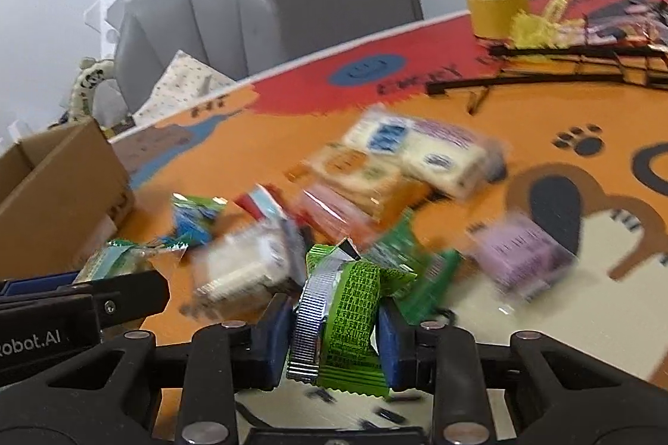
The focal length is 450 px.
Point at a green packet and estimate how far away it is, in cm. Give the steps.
Position in the image: (398, 251)
Opposite edges: (382, 237), (442, 296)
Apparent size = √((442 − 382)² + (296 − 237)²) = 84 px
Physical size ≈ 4.5 cm
Depth = focal length × physical size ÷ apparent size = 450 × 4.5 ÷ 84 = 24.1 cm
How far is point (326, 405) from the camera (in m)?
0.195
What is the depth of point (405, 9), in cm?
203.1
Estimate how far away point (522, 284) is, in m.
0.203
